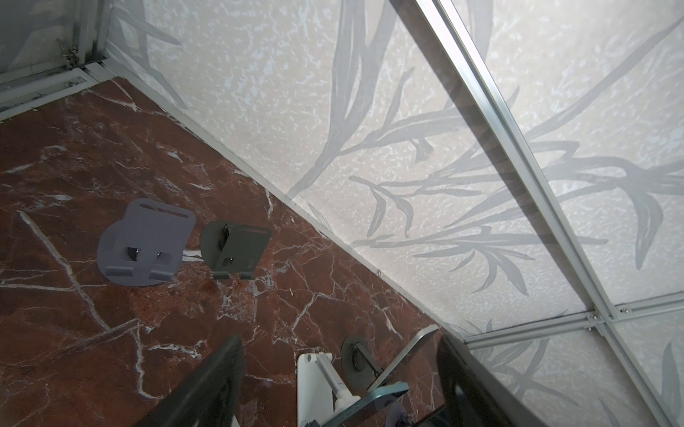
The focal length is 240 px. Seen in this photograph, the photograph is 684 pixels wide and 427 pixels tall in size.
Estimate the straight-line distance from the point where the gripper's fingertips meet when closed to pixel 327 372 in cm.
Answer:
30.6

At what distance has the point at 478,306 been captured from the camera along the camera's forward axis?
745 millimetres

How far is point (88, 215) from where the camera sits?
0.900 feet

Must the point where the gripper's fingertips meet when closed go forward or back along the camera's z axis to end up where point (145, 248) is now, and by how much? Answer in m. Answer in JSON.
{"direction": "forward", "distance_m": 0.154}

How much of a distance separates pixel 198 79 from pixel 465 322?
37.71 inches

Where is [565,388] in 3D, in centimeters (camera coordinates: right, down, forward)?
(60.8, 44.6, 64.6)

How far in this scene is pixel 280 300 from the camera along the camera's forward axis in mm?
399

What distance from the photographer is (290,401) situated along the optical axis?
0.338 meters

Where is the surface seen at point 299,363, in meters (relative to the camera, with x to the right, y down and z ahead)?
(-0.063, 0.215, 0.364)

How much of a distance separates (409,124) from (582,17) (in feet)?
0.771

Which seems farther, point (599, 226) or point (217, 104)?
point (599, 226)

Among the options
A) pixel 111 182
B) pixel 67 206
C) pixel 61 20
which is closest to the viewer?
pixel 67 206

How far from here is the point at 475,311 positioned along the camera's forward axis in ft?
2.501

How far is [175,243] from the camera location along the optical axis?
0.262 meters

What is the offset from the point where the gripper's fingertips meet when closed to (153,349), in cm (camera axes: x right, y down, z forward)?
(-20.6, 9.2, 16.8)

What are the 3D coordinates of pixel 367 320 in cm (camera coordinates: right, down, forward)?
(6.0, 22.2, 52.5)

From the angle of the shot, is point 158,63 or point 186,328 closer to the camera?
point 186,328

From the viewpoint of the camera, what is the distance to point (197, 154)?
0.409 meters

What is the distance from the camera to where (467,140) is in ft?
1.376

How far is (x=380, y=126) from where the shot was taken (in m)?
0.423

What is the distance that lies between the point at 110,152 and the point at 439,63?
471 millimetres

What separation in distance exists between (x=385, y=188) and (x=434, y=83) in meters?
0.203

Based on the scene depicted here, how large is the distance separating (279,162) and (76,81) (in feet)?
0.992

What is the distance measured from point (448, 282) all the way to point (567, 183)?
13.97 inches

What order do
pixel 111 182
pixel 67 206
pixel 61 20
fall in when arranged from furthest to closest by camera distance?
1. pixel 61 20
2. pixel 111 182
3. pixel 67 206

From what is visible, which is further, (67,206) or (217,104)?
(217,104)

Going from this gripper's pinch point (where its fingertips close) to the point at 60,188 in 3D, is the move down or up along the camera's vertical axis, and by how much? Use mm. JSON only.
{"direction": "up", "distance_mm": 75}
